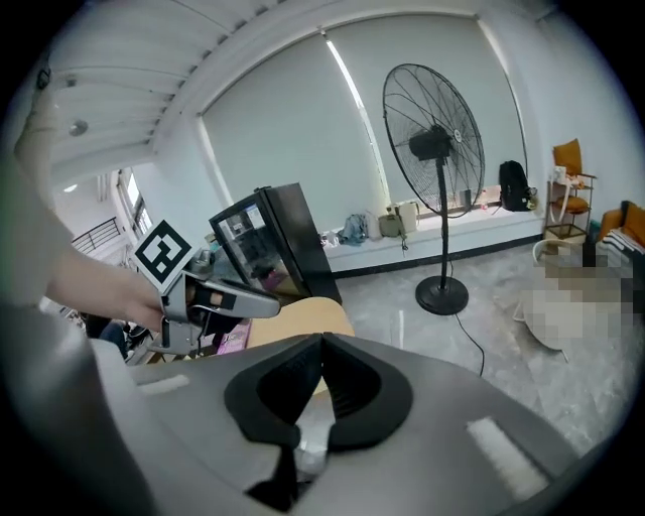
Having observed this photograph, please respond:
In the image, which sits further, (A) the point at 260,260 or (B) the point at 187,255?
(A) the point at 260,260

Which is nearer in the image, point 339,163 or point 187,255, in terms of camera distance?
point 187,255

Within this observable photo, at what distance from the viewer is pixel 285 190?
0.802 m

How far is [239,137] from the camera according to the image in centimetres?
131.8

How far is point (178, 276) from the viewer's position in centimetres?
12.9

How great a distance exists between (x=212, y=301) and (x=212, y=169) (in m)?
2.159

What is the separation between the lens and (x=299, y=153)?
132.0 cm

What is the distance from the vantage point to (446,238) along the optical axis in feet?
2.655

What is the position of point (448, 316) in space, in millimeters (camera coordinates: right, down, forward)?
(883, 386, 846)

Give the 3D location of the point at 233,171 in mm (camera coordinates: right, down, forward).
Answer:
(-1060, -1079, 1547)

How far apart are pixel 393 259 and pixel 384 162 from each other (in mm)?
916

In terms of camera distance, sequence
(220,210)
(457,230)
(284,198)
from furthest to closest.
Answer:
1. (220,210)
2. (457,230)
3. (284,198)

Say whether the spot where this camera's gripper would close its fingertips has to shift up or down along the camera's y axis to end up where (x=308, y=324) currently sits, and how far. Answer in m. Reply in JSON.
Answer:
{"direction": "down", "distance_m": 0.243}

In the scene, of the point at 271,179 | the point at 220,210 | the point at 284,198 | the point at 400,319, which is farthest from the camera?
the point at 220,210

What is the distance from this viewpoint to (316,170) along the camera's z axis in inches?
54.44

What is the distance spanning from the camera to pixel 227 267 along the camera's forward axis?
1.595 meters

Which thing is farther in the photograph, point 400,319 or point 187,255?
point 400,319

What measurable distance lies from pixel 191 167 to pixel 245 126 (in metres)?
0.906

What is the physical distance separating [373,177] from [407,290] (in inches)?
42.33

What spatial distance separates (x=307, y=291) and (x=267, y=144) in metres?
1.535

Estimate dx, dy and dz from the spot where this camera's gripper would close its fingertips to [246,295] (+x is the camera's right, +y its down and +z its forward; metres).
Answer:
(-0.086, -0.010, 0.071)

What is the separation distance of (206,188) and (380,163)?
201.7cm

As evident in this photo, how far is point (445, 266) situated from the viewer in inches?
35.55

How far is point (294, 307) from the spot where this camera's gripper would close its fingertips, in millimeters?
761

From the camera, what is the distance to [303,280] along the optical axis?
2.831ft

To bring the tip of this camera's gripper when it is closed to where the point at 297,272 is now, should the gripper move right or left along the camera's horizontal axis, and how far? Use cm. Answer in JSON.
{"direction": "left", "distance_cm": 12.1}

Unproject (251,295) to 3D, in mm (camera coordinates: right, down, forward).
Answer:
(-88, 44, 181)
